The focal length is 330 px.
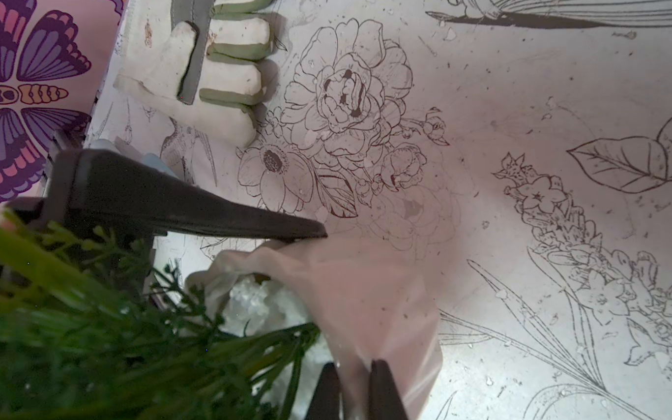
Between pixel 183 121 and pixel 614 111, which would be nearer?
pixel 614 111

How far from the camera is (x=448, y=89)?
0.20 m

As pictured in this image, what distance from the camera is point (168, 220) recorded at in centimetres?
11.2

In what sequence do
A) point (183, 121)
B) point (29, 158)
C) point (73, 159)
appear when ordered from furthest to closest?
point (29, 158) → point (183, 121) → point (73, 159)

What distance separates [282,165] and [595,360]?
23.2cm

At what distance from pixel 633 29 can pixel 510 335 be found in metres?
0.16

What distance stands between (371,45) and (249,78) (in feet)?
0.35

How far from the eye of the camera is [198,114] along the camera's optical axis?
328 mm

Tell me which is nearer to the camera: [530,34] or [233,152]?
[530,34]

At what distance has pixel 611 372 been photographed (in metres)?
0.16

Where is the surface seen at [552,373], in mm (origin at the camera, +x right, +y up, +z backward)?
(113, -79, -171)

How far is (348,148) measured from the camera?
0.793 ft

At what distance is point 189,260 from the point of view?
13.58 inches

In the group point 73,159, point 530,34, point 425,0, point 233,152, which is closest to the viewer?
point 73,159

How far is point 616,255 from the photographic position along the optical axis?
15.5 centimetres

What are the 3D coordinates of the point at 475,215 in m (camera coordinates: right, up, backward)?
(0.083, -0.002, -0.192)

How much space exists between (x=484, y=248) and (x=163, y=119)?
1.165 ft

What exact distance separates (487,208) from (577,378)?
0.09m

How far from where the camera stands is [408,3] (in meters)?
0.22

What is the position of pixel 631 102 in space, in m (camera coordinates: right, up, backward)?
(0.144, 0.049, -0.151)

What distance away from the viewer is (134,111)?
41.2 centimetres

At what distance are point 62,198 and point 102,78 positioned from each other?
1.811 feet
